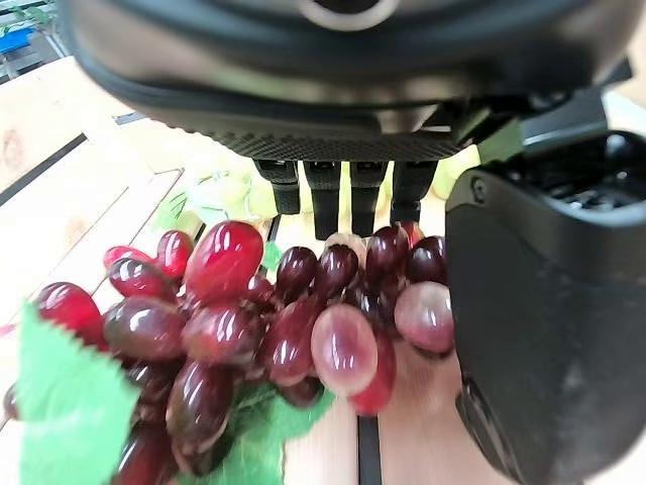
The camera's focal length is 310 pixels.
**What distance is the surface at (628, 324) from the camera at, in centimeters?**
The surface at (628, 324) sits about 5.6 cm away.

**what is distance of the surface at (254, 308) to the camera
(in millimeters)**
Maybe 126 mm.

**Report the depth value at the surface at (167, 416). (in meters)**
Maybe 0.103 m.

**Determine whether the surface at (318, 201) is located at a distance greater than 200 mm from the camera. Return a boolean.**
false

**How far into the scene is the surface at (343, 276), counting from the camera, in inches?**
5.3 in or so.

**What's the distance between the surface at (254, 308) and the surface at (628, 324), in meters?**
Looks like 0.112 m.

